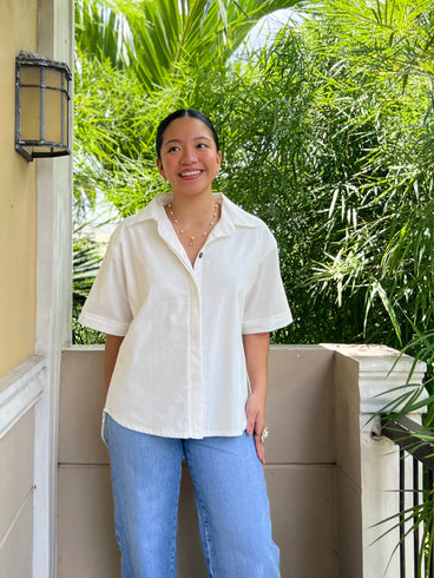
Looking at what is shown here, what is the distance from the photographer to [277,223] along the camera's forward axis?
291cm

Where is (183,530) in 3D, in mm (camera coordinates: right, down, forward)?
(-109, 780, 2171)

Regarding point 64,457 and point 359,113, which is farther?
point 359,113

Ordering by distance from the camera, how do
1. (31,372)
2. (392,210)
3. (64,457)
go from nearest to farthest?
(31,372) < (64,457) < (392,210)

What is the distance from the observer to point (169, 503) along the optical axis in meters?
1.81

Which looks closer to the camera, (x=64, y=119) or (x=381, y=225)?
(x=64, y=119)

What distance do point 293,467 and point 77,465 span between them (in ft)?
2.29

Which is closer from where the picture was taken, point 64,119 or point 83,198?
point 64,119

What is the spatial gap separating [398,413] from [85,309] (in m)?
0.89

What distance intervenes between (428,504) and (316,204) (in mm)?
1577

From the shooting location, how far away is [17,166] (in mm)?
1789

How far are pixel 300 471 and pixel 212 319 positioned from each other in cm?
72

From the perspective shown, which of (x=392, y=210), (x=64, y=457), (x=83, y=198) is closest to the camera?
(x=64, y=457)

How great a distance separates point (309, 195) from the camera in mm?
2864

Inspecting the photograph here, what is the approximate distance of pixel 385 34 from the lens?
2.80 meters

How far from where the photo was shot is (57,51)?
83.8 inches

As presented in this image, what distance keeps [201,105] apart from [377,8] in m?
0.87

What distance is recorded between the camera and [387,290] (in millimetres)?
2619

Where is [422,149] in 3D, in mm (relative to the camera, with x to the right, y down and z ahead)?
(645, -436, 2199)

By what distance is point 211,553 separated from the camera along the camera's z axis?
5.85ft

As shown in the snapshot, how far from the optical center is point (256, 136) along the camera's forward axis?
2.96 meters

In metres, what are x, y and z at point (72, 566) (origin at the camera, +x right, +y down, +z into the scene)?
(-0.47, 0.90, 2.16)

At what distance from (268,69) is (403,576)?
2202 millimetres
